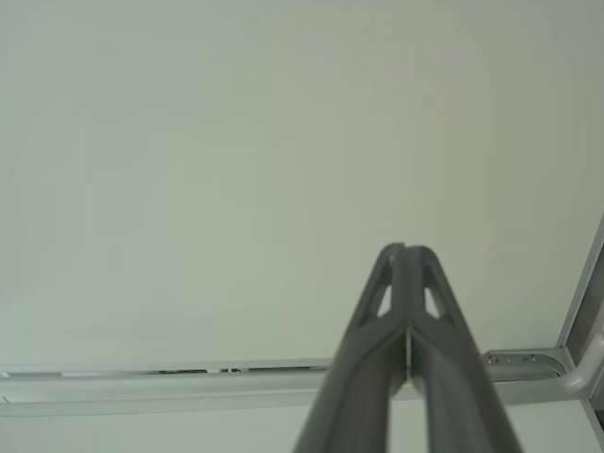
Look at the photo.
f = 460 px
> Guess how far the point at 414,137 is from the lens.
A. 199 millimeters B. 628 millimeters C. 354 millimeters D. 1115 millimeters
B
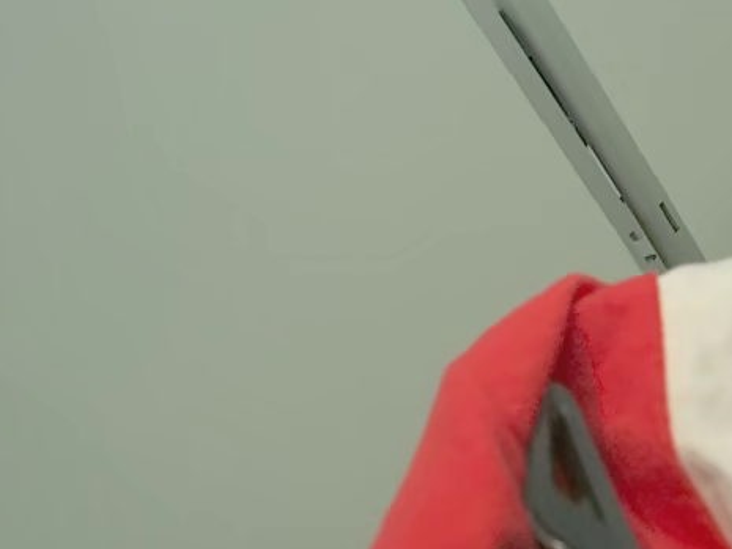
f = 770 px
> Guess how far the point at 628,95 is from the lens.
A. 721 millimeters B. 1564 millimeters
A
